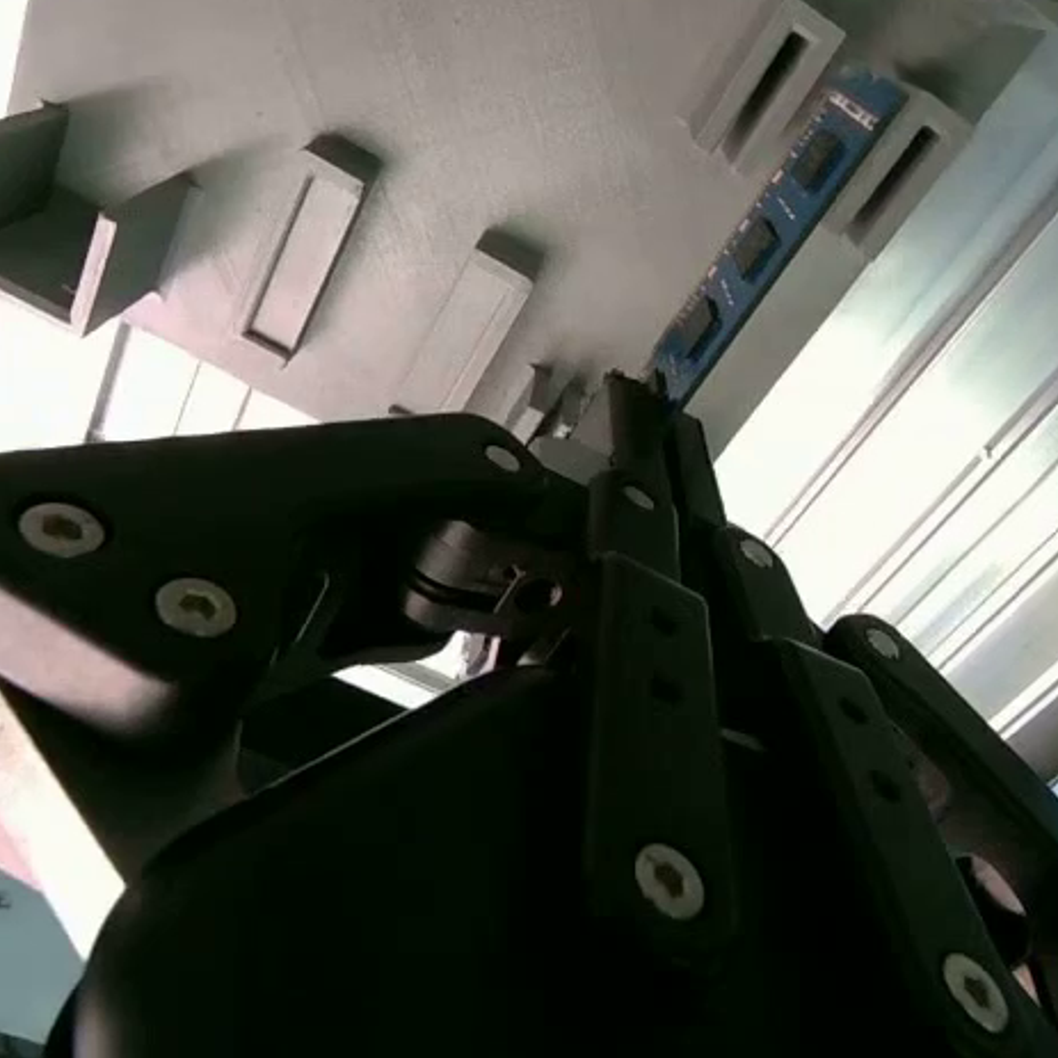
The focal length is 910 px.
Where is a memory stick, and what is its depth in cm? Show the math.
Position in the image: (775, 213)
Opposite edges: (664, 375), (881, 79)
Apparent size = √((881 − 664)² + (375 − 79)²) = 367 px
True size ≈ 6.0 cm
Distance = focal length × true size / apparent size = 910 × 6.0 / 367 = 14.9 cm
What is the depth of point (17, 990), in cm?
180.3
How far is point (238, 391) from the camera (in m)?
0.270
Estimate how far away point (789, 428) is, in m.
0.267
